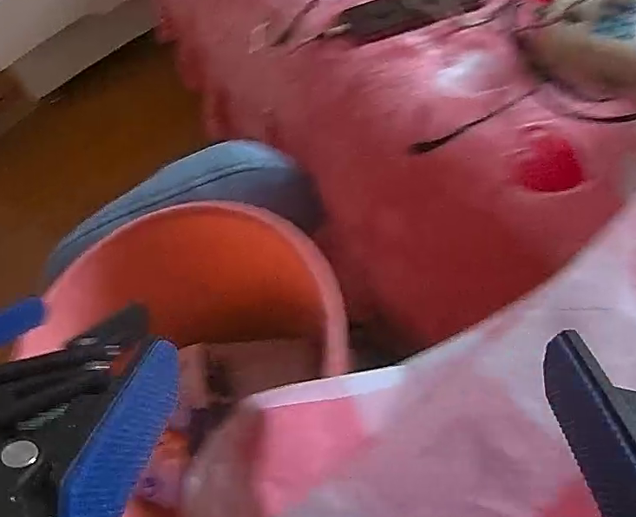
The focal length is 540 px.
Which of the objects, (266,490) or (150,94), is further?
(150,94)

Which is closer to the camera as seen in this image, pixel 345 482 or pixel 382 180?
pixel 345 482

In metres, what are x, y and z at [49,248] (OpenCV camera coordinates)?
(-0.640, -0.010, 1.164)

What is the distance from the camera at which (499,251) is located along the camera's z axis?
0.28 m

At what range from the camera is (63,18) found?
4.130ft

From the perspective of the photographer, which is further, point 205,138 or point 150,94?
point 150,94

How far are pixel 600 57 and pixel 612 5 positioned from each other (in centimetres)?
6.1

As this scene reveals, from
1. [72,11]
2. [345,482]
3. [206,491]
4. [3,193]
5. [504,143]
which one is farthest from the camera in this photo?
[3,193]

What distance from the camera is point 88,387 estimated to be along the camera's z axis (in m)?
0.18

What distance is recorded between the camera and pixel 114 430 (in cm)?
8.7

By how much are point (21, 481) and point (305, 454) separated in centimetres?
11.2

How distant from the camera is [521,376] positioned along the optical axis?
14.6 centimetres

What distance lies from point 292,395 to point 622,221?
13.2 centimetres

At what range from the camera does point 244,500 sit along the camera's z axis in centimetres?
16.3

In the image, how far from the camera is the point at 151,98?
4.537ft

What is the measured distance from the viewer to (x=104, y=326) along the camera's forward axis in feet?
0.73

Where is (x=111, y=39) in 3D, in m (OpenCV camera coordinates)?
(-0.648, -0.650, 1.458)

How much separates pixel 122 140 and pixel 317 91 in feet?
3.36

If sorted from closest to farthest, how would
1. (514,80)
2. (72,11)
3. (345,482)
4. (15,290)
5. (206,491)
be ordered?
(345,482), (206,491), (514,80), (15,290), (72,11)

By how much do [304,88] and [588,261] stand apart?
13.56 inches

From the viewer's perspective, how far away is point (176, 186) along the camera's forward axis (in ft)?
1.33

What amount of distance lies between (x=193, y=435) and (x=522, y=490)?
253 millimetres

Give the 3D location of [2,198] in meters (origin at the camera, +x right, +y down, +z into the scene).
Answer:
(-0.928, -0.149, 1.363)
